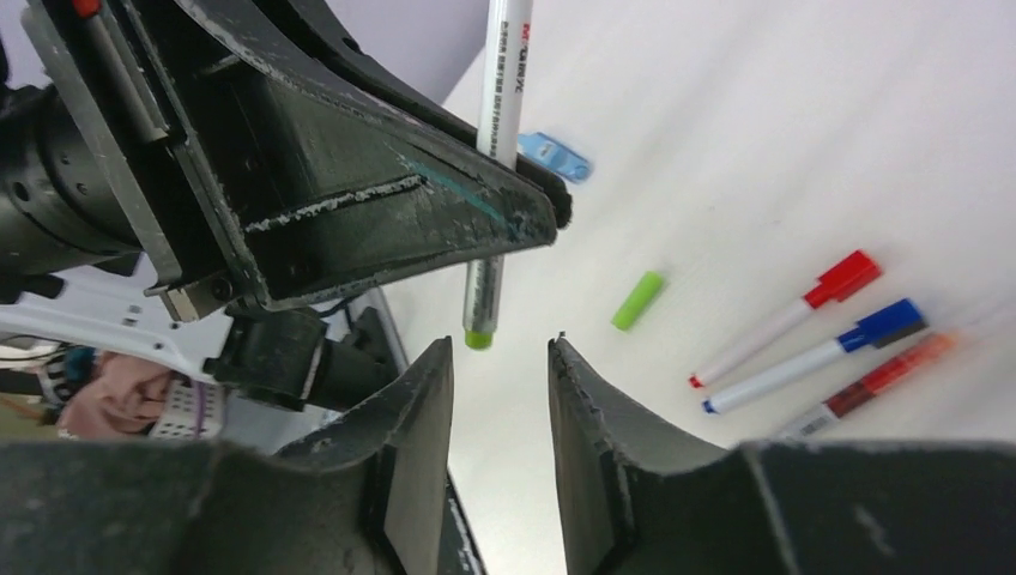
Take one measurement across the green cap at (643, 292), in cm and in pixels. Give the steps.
True span ≈ 4.2 cm
Opposite edges: (618, 327), (658, 274)
Span in pixels = sqrt((658 - 618)^2 + (327 - 274)^2) = 66 px
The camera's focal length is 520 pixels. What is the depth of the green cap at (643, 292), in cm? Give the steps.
Distance = focal length * true span / span in pixels = 520 * 4.2 / 66 = 33.1 cm
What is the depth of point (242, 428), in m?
0.725
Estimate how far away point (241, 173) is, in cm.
13.3
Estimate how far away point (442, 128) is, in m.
0.140
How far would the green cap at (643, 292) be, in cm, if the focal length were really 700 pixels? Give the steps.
Distance = focal length * true span / span in pixels = 700 * 4.2 / 66 = 44.5 cm
